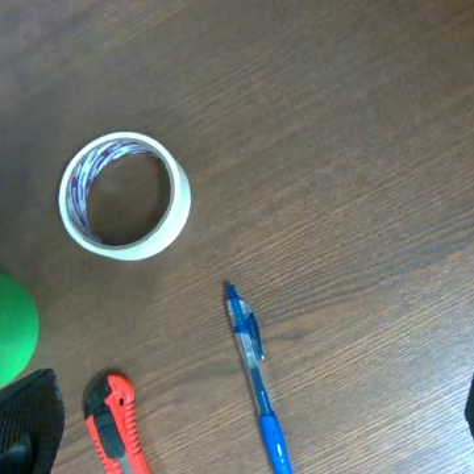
the white tape roll z distance from camera: 31.4 cm
grip width for the white tape roll: 8.9 cm
camera range to the red utility knife: 28.9 cm
